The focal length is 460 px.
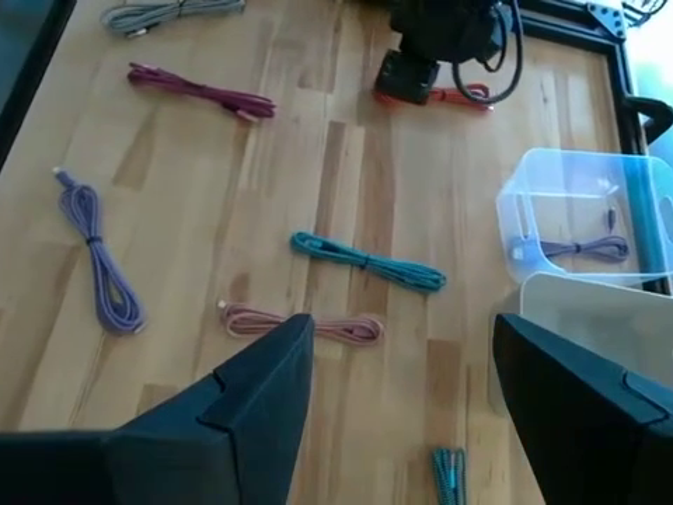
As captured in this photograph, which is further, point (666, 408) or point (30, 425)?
point (30, 425)

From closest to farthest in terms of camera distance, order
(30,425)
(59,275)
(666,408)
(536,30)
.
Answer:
(666,408)
(30,425)
(59,275)
(536,30)

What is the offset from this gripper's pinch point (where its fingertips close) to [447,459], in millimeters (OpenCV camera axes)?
(89, 180, 321)

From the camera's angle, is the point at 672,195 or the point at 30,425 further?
the point at 672,195

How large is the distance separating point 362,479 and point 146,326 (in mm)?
249

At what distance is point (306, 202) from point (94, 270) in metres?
0.22

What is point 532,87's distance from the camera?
2.048ft

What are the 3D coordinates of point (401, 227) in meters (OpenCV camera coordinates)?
(0.075, -0.028, 0.518)

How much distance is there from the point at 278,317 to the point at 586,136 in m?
0.49

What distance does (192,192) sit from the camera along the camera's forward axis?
1.629ft

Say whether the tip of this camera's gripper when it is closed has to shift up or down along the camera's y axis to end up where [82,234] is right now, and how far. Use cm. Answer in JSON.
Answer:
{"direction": "up", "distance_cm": 3.6}

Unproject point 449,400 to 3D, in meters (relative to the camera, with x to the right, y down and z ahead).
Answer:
(0.116, 0.151, 0.457)

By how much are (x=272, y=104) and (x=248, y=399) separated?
50.4 cm

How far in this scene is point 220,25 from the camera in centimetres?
58.1

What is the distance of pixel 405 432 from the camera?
0.44m

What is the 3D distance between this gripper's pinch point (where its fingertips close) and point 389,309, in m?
0.38

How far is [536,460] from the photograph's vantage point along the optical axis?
8.3 centimetres

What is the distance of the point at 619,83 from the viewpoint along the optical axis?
63.6 centimetres

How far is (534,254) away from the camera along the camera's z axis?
45.3 centimetres

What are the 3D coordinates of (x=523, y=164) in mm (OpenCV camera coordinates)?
(197, -92, 466)

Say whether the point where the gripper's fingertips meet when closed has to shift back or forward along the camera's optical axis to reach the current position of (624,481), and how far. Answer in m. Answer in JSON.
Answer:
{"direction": "back", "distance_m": 0.049}

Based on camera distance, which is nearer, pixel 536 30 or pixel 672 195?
pixel 672 195

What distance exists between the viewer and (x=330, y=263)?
1.610 feet

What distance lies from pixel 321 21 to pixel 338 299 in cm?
38.1

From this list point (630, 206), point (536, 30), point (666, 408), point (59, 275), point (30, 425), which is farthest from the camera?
point (536, 30)

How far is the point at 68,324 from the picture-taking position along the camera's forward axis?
0.43 meters

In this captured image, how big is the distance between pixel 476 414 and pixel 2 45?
65.6 cm
